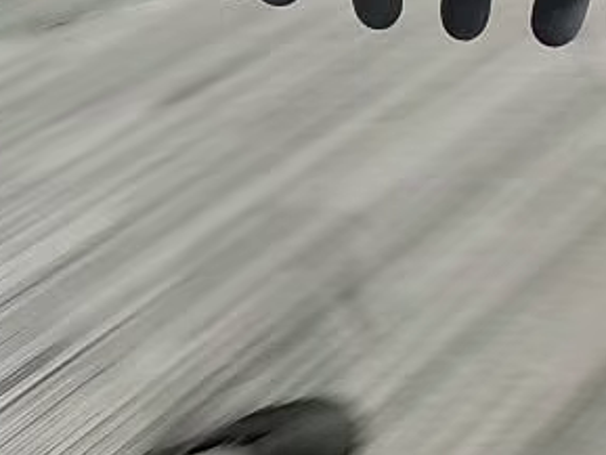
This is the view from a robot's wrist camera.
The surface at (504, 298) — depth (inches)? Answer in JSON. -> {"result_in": 24.2}
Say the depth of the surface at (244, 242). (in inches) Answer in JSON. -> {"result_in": 23.8}
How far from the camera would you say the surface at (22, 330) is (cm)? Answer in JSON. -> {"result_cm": 58.0}
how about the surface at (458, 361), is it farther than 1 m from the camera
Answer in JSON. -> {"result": false}
